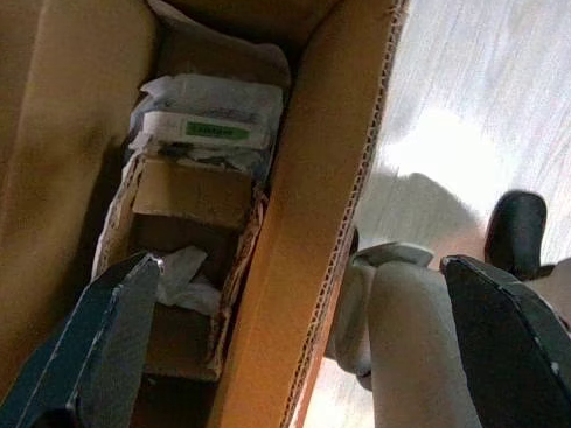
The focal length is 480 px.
Does the gap between the lens and the open cardboard box seen at (x=14, y=173) exceed 0.6 m? (yes/no)
Answer:
No.
Say how far the point at (x=468, y=158) is from the open cardboard box seen at (x=14, y=173).
Answer:
0.521 m.
Which is closer to where the photo was taken from, the point at (x=468, y=158) or the white packet seen at (x=209, y=117)?
Answer:
The white packet seen at (x=209, y=117).
Does the point at (x=36, y=236) appear deeper in the image than the point at (x=182, y=54)? (yes/no)
Answer:
No.
Report the point-to-point distance between the point at (x=534, y=84) and the white packet seen at (x=209, y=117).
Answer:
0.414 m.
How far is the point at (x=143, y=198) to the point at (x=557, y=194)?
Answer:
0.517 m.
Compute the norm of the vector from the point at (x=197, y=290) to the point at (x=36, y=236).
Answer:
0.212 m.
